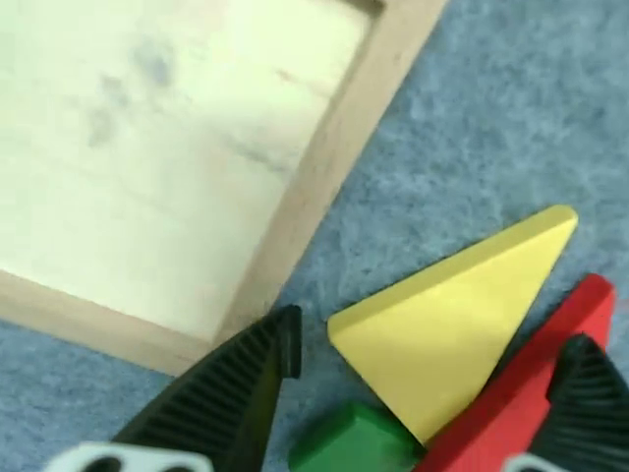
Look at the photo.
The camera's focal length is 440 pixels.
Question: In this picture, how far from the camera is the yellow triangle seen at (452, 316)? No need to be exact.
Answer: 11 cm

Question: Less than 4 cm from the camera: is that where pixel (223, 23) is? Answer yes or no.
Answer: no

Question: Straight-line distance, pixel (223, 23) to the yellow triangle seen at (452, 316)? No need to be exact.
Answer: 9 cm

Question: For this photo, is pixel (74, 44) or pixel (449, 409) closer to the camera?
Answer: pixel (74, 44)

Question: Quick one: depth of pixel (452, 423)? No need to be exact.
Answer: 13 cm

Question: distance from pixel (581, 171) to pixel (74, 44)? No need to be exact.
Answer: 11 cm

